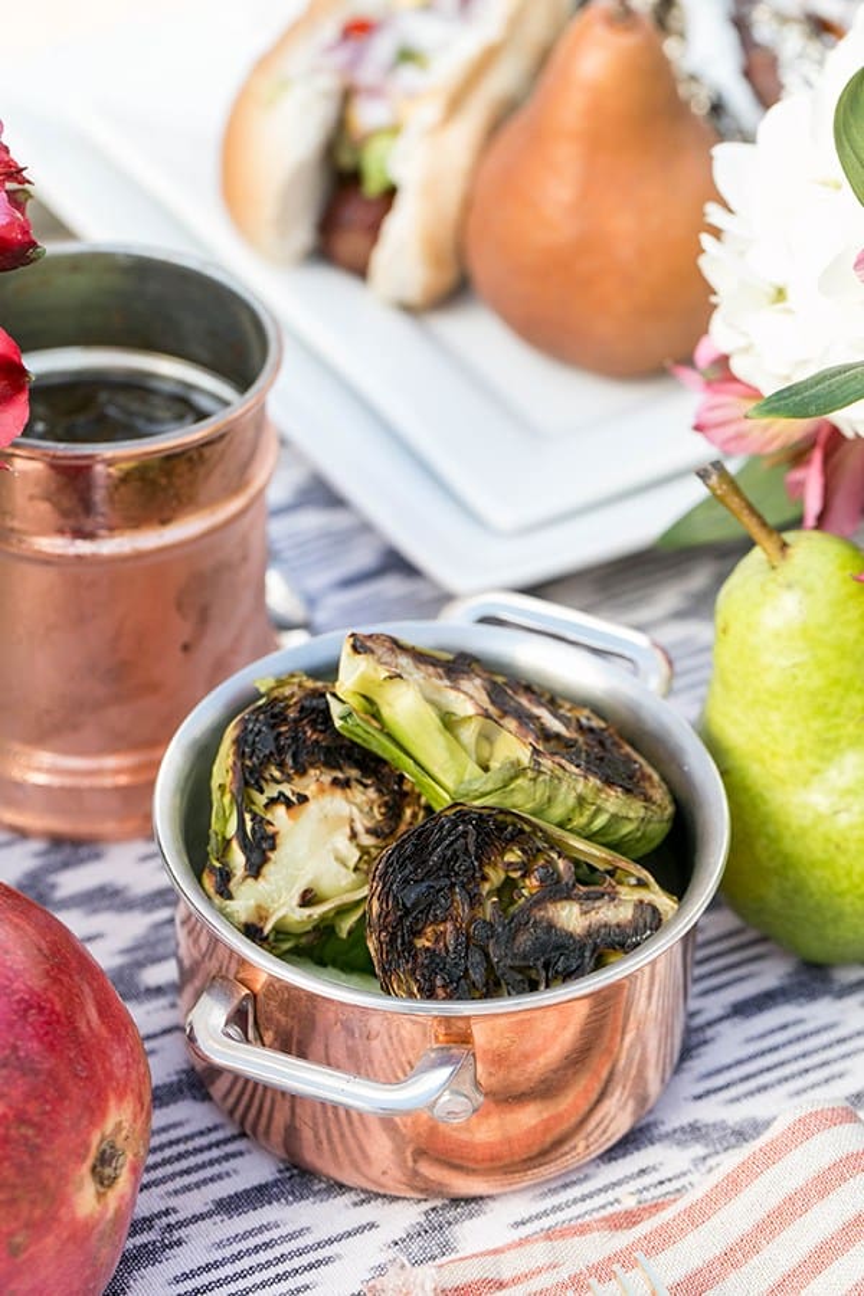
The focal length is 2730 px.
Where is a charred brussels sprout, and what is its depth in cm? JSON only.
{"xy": [497, 743], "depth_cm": 45.8}
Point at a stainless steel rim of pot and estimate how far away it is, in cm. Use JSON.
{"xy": [517, 664], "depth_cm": 50.5}
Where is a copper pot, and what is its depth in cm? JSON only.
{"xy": [444, 1053], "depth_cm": 42.9}
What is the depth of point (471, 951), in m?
0.43
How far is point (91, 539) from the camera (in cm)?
49.7
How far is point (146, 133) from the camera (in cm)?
74.2
